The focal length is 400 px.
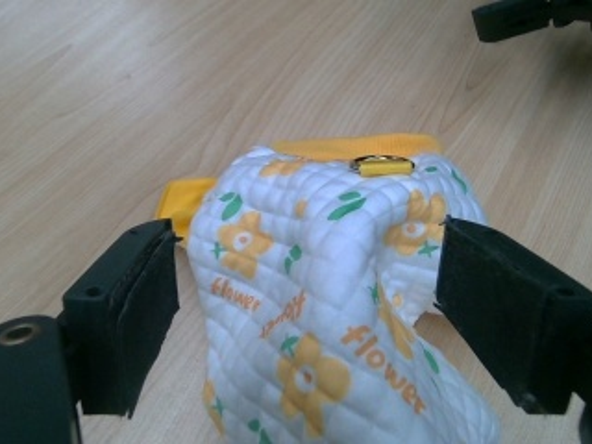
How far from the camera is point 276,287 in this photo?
0.16 metres

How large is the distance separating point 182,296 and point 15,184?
136 mm

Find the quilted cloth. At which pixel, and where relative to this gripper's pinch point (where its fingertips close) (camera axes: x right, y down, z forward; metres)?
[319,306], offset (0.006, 0.019, 0.012)

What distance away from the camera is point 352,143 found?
0.24 meters

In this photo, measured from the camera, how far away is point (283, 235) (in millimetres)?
165

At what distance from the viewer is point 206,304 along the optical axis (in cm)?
18.4

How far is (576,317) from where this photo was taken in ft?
0.23

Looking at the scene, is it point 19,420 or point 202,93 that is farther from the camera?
point 202,93

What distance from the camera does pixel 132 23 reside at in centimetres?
31.7

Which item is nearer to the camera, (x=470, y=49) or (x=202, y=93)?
(x=202, y=93)

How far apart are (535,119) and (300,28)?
18.5 centimetres

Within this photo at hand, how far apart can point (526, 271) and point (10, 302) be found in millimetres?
241

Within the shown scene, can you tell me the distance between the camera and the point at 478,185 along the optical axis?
26.2 cm

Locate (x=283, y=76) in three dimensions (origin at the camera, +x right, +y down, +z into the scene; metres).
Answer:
(-0.009, -0.107, 0.296)

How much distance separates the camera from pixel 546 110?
0.29 metres

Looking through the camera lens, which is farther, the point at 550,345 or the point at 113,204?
the point at 113,204

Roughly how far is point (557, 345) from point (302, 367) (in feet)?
0.24

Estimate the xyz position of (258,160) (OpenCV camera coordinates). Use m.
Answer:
(-0.020, -0.031, 0.204)
